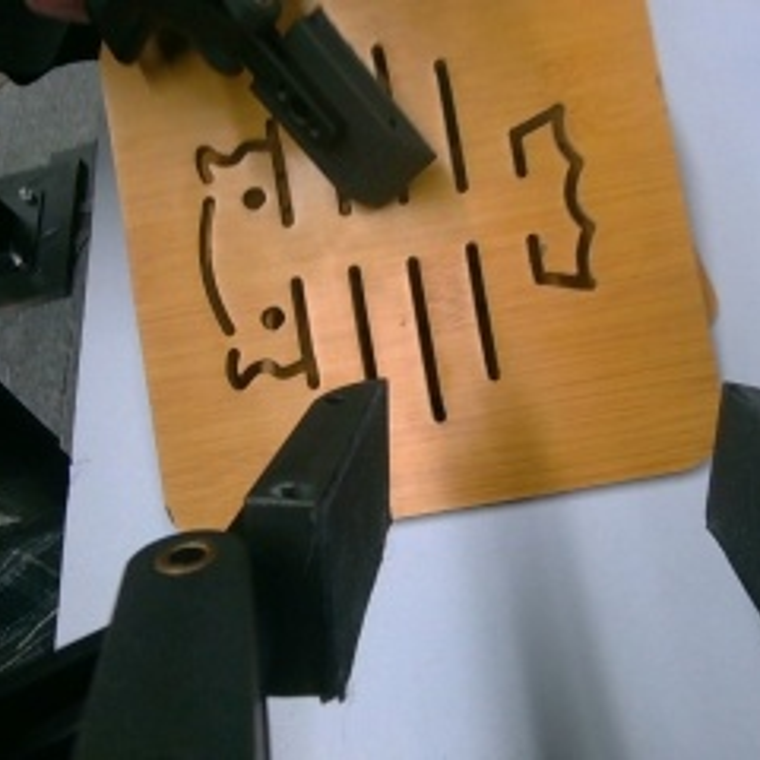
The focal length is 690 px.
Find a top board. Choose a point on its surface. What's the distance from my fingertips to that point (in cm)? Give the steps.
Where the fingertips would meet: pixel (538, 420), depth ≈ 11.2 cm
Top board: pixel (511, 292), depth ≈ 16.9 cm
Ahead = object depth - fingertip depth = 16.9 - 11.2 = 5.7 cm
Right of the fingertips ≈ -0.2 cm
Down from the fingertips ≈ -2.8 cm
Straight-line distance = sqrt(ahead^2 + right^2 + down^2) = sqrt(5.7^2 + (-0.2)^2 + (-2.8)^2) = 6.4 cm
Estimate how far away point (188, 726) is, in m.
0.048
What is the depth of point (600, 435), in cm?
16.5
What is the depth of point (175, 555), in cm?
6.7
